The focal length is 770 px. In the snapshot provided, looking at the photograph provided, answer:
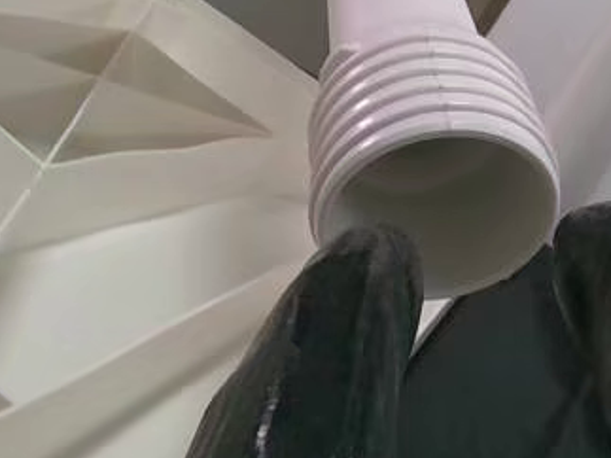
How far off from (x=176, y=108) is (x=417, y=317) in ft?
1.012

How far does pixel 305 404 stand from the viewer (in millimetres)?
65

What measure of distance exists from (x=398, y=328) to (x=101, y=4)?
403 mm

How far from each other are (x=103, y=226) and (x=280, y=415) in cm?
22.1

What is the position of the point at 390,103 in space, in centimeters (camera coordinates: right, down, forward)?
(1.4, -2.1, 12.7)

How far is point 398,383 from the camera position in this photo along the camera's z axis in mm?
73

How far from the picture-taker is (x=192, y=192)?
0.318 m

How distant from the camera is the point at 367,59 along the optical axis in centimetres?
13.9

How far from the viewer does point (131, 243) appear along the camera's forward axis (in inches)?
11.11

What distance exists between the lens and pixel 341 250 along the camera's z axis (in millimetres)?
84

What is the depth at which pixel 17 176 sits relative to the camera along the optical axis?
246 millimetres

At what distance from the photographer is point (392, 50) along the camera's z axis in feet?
0.454

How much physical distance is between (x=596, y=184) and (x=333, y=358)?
555mm

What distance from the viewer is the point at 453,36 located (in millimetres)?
140

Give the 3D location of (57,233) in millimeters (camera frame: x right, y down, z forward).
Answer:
(-77, 1, 258)

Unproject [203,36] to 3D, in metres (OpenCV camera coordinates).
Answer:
(-0.060, -0.114, 0.460)

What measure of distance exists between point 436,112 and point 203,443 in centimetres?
7.1
